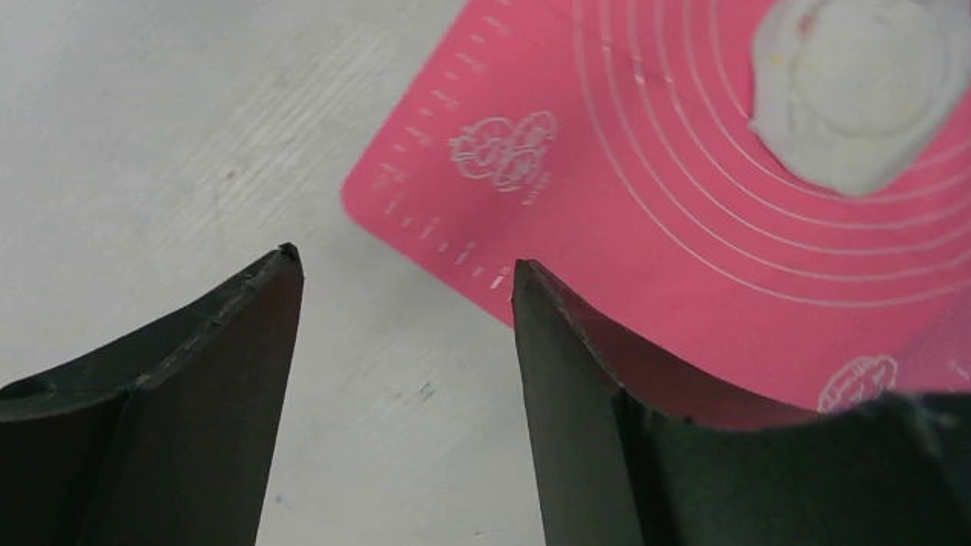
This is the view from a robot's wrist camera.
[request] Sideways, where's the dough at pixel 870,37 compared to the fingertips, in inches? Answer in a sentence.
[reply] I need to move sideways to line up with the dough at pixel 870,37, and the move is 7.6 in to the right.
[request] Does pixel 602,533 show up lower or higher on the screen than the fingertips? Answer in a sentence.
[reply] In the shot, pixel 602,533 appears lower than the fingertips.
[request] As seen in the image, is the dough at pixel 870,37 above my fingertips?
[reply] Yes.
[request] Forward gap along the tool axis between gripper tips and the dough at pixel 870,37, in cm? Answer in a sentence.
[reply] Projected onto the approach axis, the distance from the fingertips to the dough at pixel 870,37 comes to 15.1 cm.
